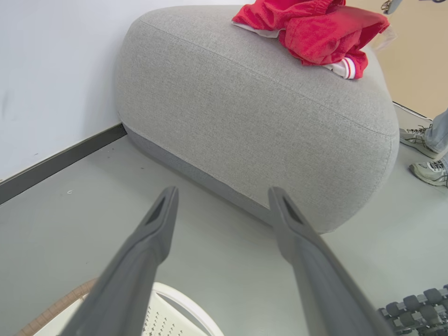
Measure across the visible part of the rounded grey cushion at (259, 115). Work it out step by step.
Physical span ≈ 50.6 cm
Opposite edges: (117, 67), (393, 161)
Apparent span = sqrt((393 - 117)^2 + (161 - 67)^2) = 292 px
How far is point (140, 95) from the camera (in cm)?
43.5
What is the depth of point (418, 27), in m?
1.337
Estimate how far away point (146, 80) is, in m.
0.412
